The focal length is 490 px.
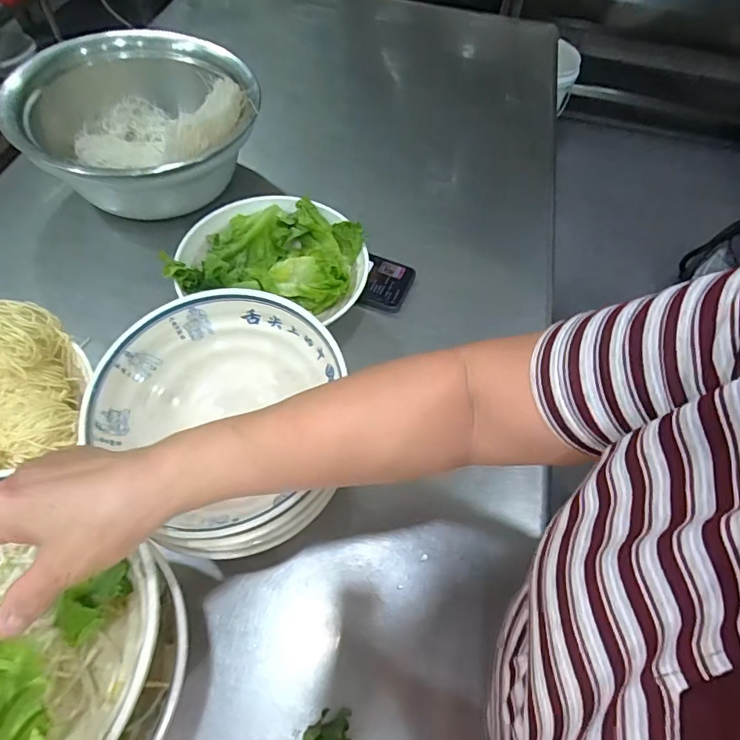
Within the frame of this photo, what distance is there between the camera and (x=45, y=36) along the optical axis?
189.6 centimetres

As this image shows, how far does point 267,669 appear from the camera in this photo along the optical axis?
1.468 ft

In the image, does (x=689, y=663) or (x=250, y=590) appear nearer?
(x=689, y=663)

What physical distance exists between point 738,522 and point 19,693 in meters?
0.346

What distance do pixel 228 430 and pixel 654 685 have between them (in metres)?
0.228

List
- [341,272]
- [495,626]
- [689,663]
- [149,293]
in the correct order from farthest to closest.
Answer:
[149,293] > [341,272] > [495,626] > [689,663]

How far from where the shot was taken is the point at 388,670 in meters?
0.447

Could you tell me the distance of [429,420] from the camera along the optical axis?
0.307 metres

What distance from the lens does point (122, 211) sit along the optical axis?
2.250 ft

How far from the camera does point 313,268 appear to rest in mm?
587

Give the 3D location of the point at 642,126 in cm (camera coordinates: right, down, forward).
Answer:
(114.5, -102.5, 202.6)

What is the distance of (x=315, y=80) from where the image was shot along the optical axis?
3.034ft

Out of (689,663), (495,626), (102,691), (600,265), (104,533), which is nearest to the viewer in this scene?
(689,663)

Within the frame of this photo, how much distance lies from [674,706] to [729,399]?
11.6cm

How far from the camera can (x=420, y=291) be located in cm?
66.6

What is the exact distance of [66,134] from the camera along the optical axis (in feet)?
2.375

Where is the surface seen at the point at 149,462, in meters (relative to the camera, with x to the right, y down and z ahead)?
(-0.119, 0.050, 0.265)

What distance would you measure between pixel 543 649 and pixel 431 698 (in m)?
0.257

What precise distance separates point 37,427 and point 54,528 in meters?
0.245

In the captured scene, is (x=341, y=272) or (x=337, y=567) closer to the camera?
(x=337, y=567)

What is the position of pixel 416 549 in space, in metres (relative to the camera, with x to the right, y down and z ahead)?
(0.047, 0.181, 0.500)

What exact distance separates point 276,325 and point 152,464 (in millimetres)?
222

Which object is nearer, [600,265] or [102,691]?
[102,691]
